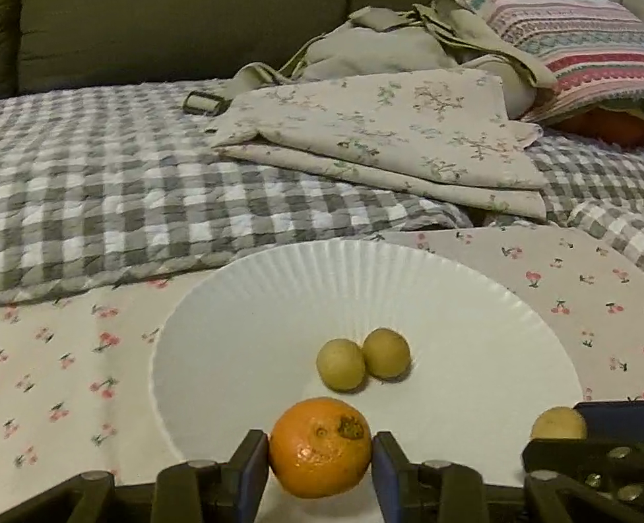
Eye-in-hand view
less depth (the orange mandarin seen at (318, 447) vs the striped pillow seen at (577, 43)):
orange mandarin
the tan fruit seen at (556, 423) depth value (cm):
16.8
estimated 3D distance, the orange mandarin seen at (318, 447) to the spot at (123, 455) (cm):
13.2
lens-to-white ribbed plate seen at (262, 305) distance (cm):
28.0
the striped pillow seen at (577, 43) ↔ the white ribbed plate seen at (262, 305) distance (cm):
55.6
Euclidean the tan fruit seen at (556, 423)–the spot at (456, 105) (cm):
43.3
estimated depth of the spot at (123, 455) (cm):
21.2
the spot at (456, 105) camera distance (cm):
52.4
